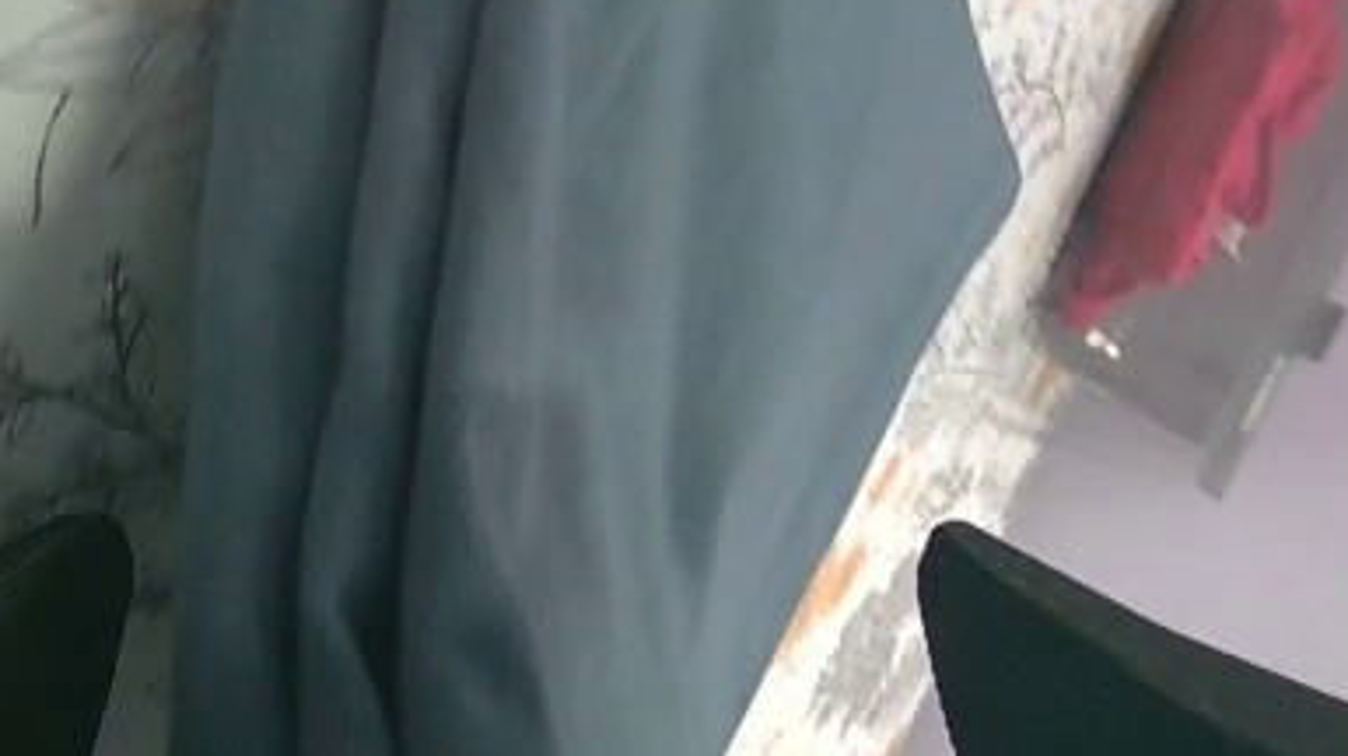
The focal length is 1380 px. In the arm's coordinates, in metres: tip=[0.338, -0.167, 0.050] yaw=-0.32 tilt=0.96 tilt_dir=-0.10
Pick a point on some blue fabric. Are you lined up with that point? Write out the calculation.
Blue fabric: pixel (614, 173)
Spot straight below the gripper: (253, 416)
Offset right in the picture ≈ 0.031 m
Offset up in the picture ≈ 0.029 m
Picture right, in the arm's axes = (cos(yaw), sin(yaw)) = (cos(-0.32), sin(-0.32)) = (0.949, -0.315)
Picture up, in the arm's axes = (-sin(yaw), cos(yaw)) = (0.315, 0.949)
Move = offset right × picture right + offset up × picture up = 0.031 × (0.949, -0.315) + 0.029 × (0.315, 0.949) = (0.039, 0.018) m
New position = tip + move = (0.338, -0.167) + (0.039, 0.018) = (0.377, -0.149) m
Length of the move = √(0.039² + 0.018²) = 0.043 m
Lined up (within 0.02 m)? 0.043 ≥ 0.02, so no
